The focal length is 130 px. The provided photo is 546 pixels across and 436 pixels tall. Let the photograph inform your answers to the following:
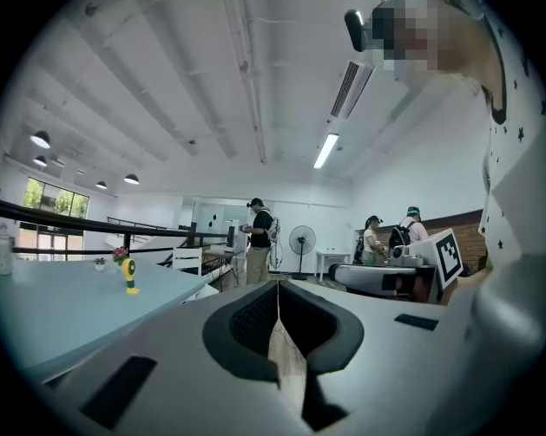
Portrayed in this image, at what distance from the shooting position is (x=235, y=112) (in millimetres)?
2365

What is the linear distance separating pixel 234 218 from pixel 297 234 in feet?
10.72

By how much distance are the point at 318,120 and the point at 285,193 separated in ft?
7.26

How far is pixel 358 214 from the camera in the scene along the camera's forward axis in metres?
3.47

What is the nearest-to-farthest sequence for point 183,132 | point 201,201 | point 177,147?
1. point 183,132
2. point 177,147
3. point 201,201

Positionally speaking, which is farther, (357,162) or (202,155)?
(202,155)

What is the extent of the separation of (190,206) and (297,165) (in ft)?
15.78

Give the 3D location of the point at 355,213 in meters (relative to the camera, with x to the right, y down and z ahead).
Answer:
(2.520, -0.134, 3.621)

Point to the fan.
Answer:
[129, 276]

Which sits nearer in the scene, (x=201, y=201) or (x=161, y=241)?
(x=161, y=241)

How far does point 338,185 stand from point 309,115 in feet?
8.03

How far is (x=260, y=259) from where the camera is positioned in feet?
6.45

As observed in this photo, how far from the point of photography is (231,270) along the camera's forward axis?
11.388 ft

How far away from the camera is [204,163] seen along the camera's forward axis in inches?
168.85

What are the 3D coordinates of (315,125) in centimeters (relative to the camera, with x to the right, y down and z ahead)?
(90.9, -201.1, 241.2)

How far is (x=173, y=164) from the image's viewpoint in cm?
427.8

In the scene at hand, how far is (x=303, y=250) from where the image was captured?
347.9 centimetres

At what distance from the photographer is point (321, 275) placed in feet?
10.49
